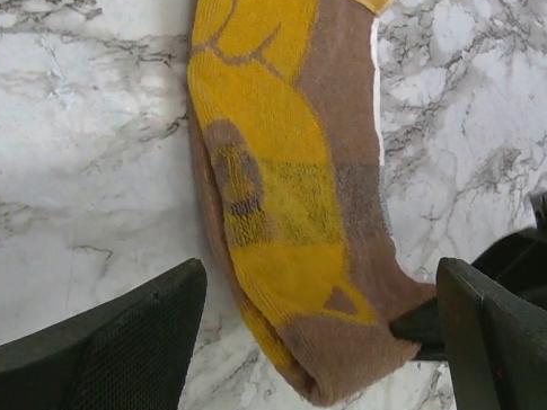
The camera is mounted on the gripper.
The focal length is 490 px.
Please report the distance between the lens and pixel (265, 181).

Looks like 0.249 metres.

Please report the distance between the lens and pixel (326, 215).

Looks like 0.275 metres.

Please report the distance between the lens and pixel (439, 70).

Looks like 0.375 metres.

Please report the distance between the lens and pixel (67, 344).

Looks like 0.088 metres.

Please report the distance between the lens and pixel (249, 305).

Looks like 0.215 metres.

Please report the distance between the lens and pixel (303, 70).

Looks like 0.268 metres.

